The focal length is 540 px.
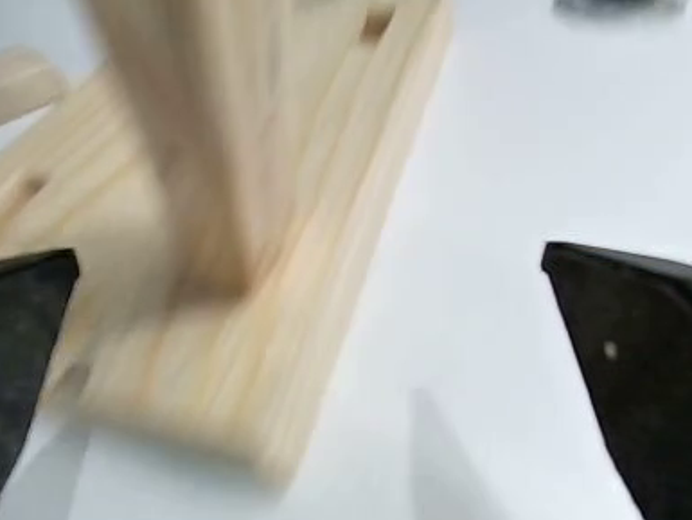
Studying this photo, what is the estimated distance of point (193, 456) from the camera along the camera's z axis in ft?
0.426

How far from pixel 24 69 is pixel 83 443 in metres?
0.196

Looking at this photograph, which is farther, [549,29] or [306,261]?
[549,29]

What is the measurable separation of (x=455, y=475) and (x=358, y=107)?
0.411 ft

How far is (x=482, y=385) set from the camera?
140 millimetres

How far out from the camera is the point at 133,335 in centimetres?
13.0

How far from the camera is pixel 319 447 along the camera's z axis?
5.15 inches

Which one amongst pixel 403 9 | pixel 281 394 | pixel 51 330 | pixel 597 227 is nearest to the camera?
pixel 51 330

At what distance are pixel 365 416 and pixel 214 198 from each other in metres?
0.064

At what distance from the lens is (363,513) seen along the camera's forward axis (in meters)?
0.121

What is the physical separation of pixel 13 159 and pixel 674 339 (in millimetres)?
209

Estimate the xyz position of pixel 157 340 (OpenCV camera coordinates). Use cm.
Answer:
(-4.6, 2.0, 12.9)

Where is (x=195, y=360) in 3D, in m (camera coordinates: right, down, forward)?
(-0.035, 0.023, 0.125)

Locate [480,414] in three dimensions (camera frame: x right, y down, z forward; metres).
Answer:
(0.032, 0.037, 0.136)

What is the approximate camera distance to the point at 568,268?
0.099 metres

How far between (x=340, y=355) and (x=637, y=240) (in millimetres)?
97

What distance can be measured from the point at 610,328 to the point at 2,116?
0.870ft

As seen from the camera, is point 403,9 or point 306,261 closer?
point 306,261

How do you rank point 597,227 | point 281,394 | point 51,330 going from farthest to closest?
point 597,227 → point 281,394 → point 51,330

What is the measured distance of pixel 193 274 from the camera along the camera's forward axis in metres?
0.142

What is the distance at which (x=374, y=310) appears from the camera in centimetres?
15.6

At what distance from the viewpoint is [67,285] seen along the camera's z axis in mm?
90

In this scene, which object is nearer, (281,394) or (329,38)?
(281,394)
